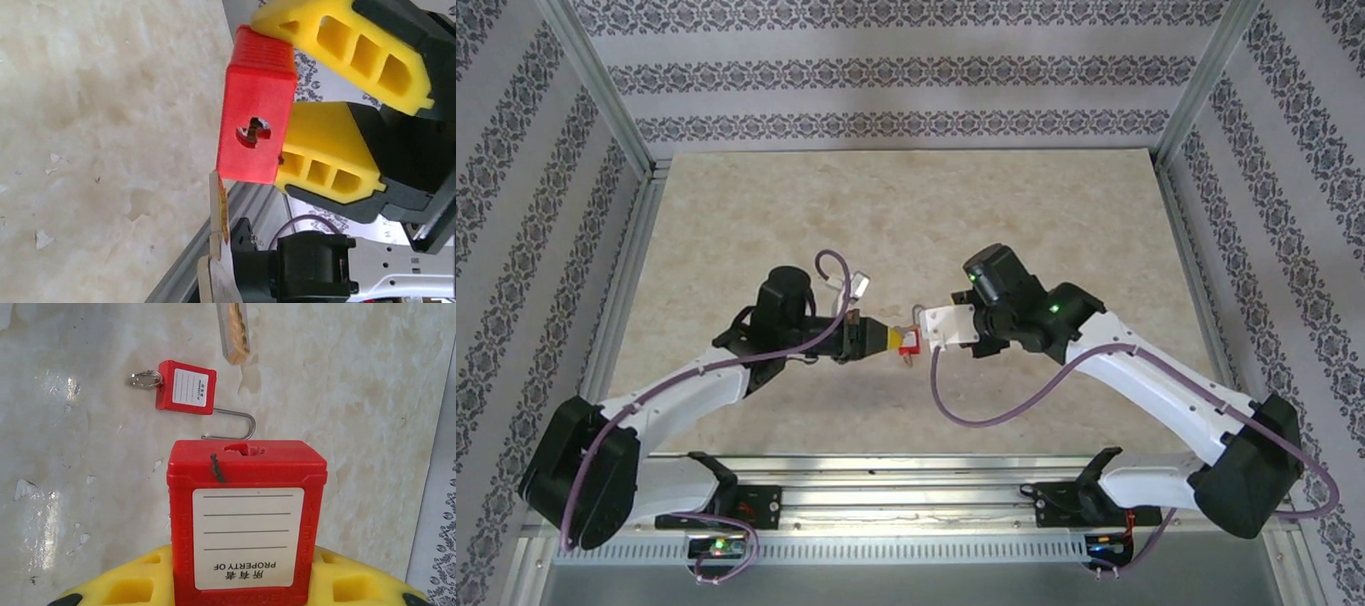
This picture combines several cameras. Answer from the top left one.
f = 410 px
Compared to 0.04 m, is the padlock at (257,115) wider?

No.

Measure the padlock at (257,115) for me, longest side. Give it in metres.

At its longest, the padlock at (257,115) measures roughly 0.048 m.

